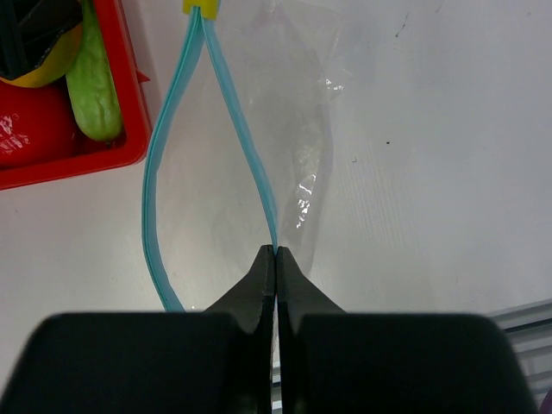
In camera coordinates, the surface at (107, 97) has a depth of 11 inches.
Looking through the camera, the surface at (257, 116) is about 13 inches away.
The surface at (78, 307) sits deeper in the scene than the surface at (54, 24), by 5 inches.
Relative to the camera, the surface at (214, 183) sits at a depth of 13 inches.
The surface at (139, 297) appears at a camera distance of 13 inches.
